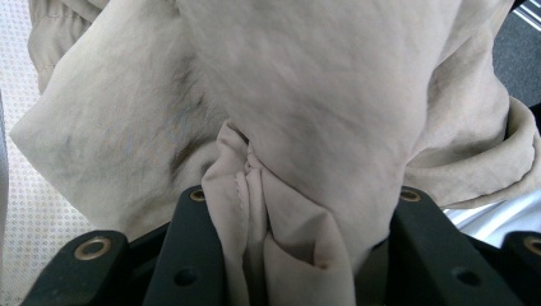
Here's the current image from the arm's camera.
Where in the image can you see a beige garment? (x=318, y=96)
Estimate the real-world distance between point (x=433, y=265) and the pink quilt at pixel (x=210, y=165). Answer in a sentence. I don't see the pink quilt anywhere in the frame.
